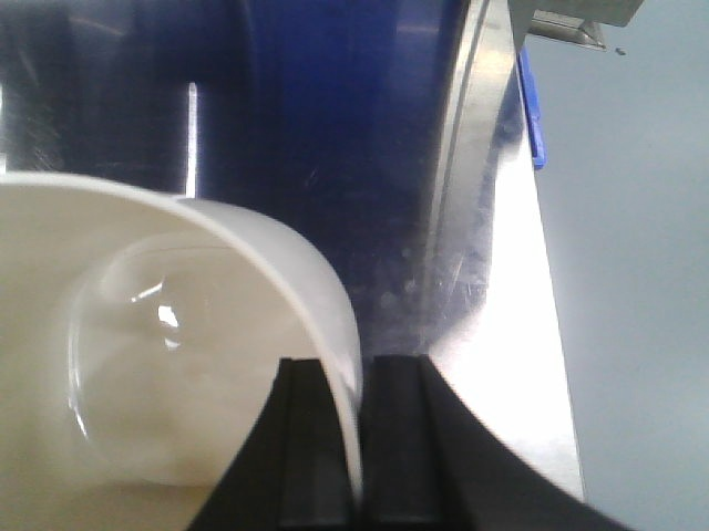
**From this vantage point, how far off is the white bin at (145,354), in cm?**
17.0 cm

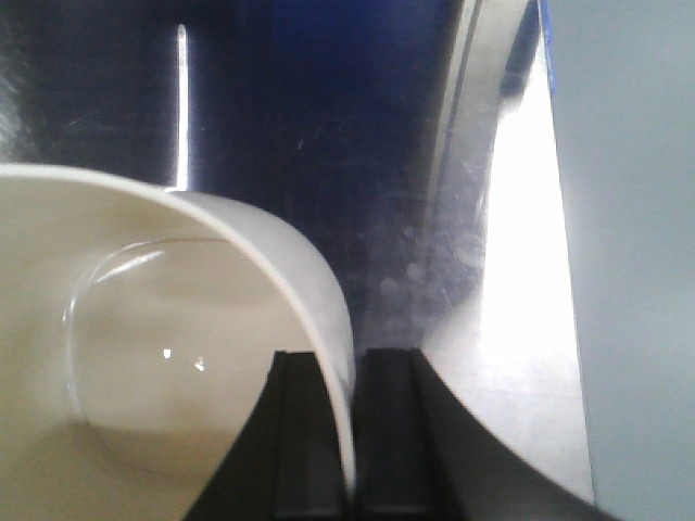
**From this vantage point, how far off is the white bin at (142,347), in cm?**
16.6 cm

